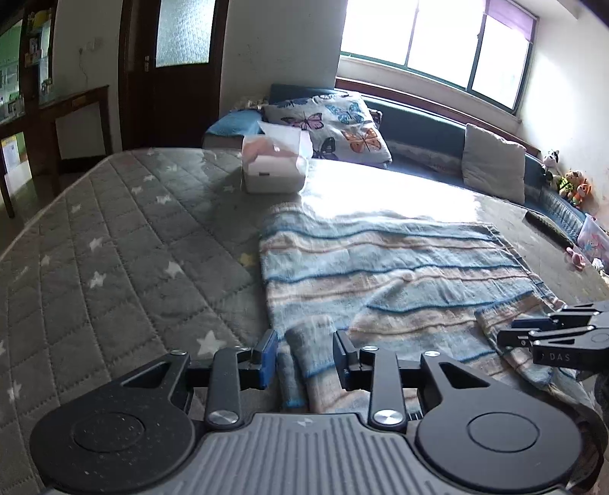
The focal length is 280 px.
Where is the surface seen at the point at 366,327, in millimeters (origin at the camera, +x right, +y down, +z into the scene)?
(52, 53, 238)

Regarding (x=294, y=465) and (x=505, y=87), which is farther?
(x=505, y=87)

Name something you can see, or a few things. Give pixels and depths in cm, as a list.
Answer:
- grey quilted table cover (114,244): 27.8 cm

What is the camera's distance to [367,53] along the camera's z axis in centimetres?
200.5

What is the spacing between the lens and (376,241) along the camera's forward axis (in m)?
0.35

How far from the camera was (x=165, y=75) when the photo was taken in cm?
161.7

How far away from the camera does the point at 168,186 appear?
1.291 ft

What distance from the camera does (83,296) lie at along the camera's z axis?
0.705 ft

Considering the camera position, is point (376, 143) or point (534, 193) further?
point (534, 193)

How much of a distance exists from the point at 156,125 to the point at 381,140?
174.0cm

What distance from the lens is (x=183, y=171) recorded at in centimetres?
43.9

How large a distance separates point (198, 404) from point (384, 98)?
2.31 m

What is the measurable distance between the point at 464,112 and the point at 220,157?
2.71 metres

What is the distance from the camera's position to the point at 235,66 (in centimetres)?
151.6

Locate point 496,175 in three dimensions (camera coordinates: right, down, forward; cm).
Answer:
(139.2, -67.0, 164.4)

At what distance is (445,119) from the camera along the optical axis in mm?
1714

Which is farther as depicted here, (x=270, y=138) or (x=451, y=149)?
(x=451, y=149)

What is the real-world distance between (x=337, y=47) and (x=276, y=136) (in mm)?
1683
